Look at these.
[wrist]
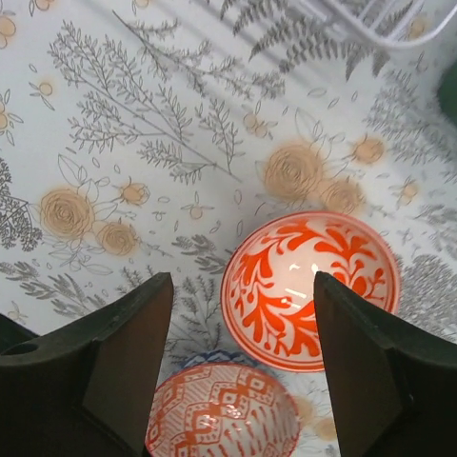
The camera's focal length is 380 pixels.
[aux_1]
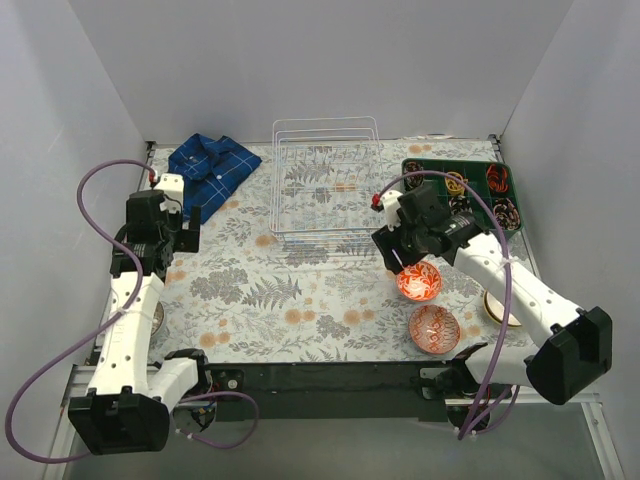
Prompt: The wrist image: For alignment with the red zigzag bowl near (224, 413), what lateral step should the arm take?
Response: Left 0.5 inches

